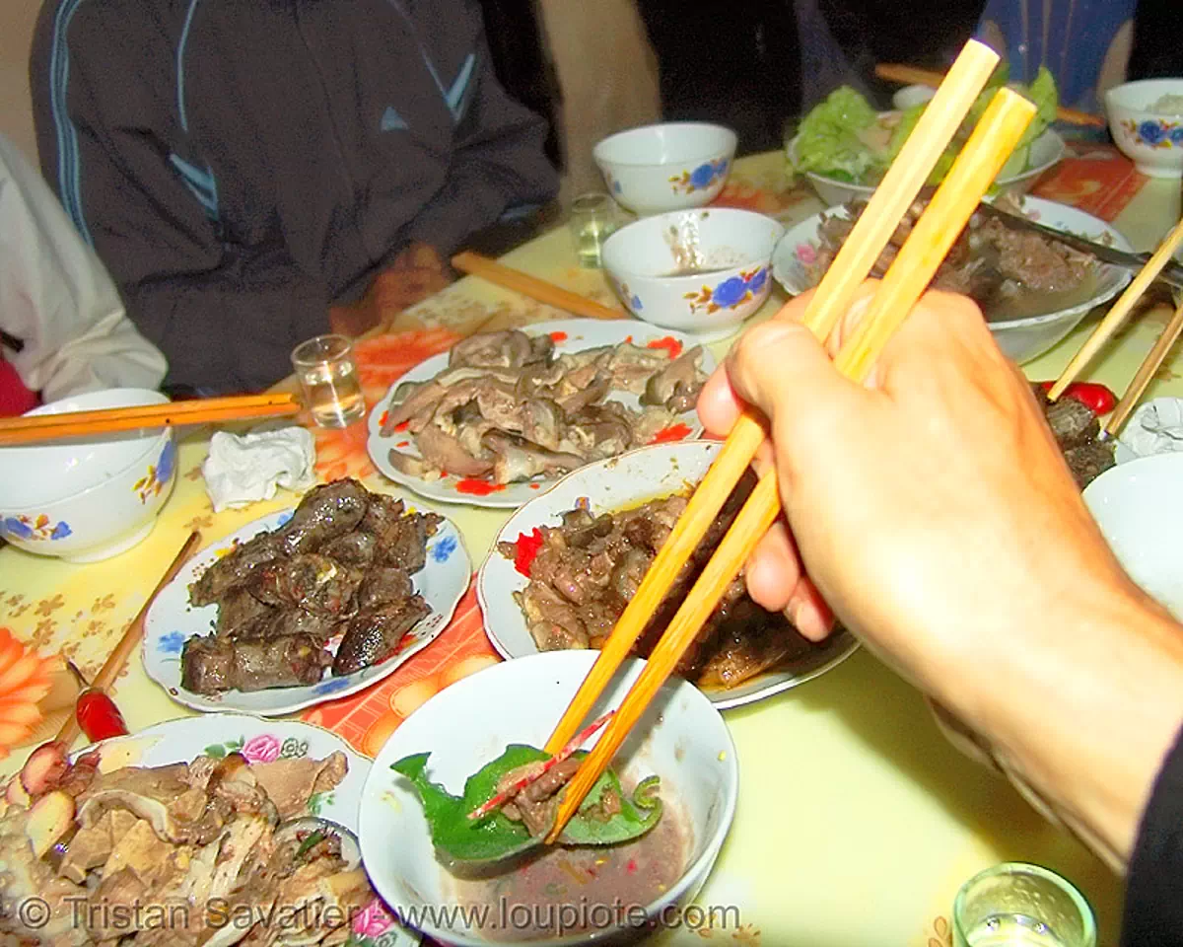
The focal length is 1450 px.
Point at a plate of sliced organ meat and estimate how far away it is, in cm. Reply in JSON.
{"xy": [534, 408], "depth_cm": 73.5}
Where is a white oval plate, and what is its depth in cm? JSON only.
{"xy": [608, 497], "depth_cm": 67.2}
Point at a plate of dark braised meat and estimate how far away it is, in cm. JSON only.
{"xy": [611, 557], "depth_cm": 62.7}
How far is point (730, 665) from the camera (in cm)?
57.4
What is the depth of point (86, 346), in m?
1.011
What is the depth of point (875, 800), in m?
0.534
